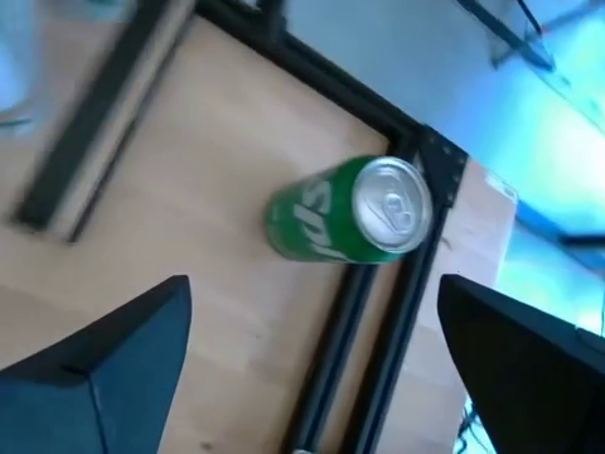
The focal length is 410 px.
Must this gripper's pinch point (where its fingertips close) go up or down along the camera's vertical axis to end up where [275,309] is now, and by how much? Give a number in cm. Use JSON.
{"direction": "down", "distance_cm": 4.9}

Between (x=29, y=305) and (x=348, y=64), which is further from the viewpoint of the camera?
(x=348, y=64)

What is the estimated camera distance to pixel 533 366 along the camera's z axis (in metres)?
0.075

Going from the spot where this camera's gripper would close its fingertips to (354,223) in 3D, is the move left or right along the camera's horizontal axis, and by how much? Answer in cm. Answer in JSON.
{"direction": "right", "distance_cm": 2.5}

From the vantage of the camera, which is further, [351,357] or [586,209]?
[586,209]

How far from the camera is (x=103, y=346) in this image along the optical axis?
0.064 meters

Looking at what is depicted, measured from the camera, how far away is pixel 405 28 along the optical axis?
159.8cm

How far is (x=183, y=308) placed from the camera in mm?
92

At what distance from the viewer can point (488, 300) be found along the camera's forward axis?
0.090 meters

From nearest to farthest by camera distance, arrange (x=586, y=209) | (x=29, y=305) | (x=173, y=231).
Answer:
(x=29, y=305), (x=173, y=231), (x=586, y=209)

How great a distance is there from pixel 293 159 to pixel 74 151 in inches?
6.63

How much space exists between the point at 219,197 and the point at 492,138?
5.691 ft

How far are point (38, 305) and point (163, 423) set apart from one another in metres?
0.222

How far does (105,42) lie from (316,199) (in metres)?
0.181

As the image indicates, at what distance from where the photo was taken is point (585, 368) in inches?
2.55

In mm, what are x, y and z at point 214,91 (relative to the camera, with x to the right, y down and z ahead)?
(-70, -108, 320)

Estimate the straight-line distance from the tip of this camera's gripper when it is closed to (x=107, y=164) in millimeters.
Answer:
190

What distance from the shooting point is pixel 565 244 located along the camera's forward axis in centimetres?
189.0

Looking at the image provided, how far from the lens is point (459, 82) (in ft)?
5.634

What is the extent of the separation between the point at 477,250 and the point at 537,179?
171.9cm

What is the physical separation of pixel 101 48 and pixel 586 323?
233.3 cm

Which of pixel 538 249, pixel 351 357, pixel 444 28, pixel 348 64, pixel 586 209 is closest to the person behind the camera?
pixel 351 357

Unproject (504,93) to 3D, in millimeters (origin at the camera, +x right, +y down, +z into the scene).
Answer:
(886, -585, 1843)

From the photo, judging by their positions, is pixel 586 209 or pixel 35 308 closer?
pixel 35 308

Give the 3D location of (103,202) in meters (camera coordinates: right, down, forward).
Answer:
(-0.140, -0.017, 0.278)

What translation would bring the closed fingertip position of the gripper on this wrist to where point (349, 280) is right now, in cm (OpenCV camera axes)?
(3.7, 2.8, 25.0)

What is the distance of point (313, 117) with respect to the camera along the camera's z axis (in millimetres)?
361
